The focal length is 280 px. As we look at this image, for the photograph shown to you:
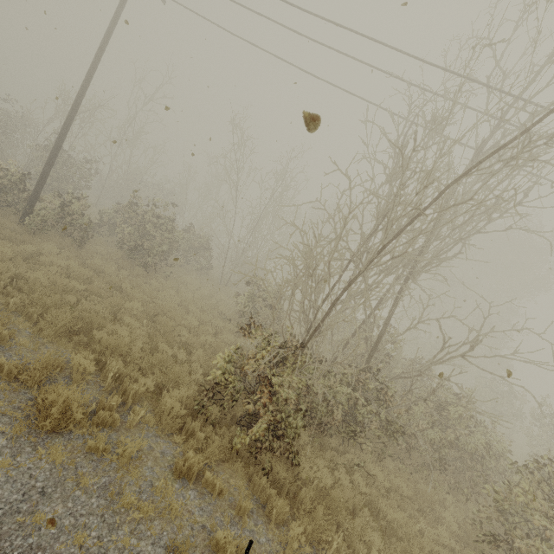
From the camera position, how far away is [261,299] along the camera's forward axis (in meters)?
12.8

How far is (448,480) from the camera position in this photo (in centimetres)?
881

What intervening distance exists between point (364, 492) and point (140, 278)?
39.0 feet

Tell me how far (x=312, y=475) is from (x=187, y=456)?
2.92m

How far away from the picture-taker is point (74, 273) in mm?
9555

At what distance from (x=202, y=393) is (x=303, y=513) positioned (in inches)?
142

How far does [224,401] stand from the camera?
266 inches

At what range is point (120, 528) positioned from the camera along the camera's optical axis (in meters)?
3.65

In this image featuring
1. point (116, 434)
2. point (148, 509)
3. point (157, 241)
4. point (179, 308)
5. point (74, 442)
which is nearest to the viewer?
point (148, 509)

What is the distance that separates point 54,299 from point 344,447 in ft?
29.1

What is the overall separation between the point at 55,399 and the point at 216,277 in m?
17.7

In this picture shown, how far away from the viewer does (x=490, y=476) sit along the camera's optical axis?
9422 millimetres

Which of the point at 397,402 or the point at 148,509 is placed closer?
the point at 148,509

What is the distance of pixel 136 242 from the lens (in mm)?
15203

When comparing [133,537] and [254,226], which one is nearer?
[133,537]

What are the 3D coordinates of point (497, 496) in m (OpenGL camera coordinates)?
(4.97, -4.95, -6.25)

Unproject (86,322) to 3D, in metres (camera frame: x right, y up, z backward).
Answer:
(-5.39, -1.28, -7.82)

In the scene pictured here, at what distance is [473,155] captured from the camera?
7641 mm

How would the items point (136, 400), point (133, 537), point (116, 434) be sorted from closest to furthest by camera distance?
point (133, 537), point (116, 434), point (136, 400)

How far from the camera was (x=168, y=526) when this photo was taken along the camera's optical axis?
3.94 m

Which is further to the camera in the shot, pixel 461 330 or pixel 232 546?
pixel 461 330

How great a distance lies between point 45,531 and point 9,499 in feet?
2.00

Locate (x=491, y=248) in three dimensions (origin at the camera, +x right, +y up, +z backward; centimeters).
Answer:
(1973, 259, -2552)
